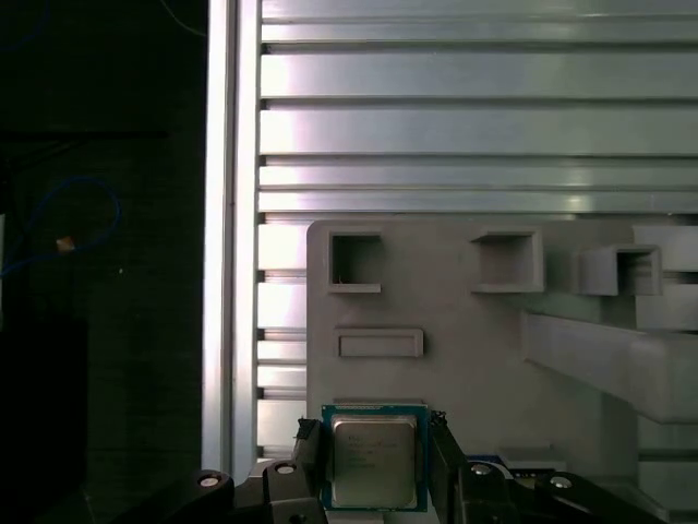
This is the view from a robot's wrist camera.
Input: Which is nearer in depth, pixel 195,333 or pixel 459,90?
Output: pixel 459,90
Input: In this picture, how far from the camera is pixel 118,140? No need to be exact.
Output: I'd estimate 1160 millimeters.
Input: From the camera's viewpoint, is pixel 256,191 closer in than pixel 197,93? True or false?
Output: True
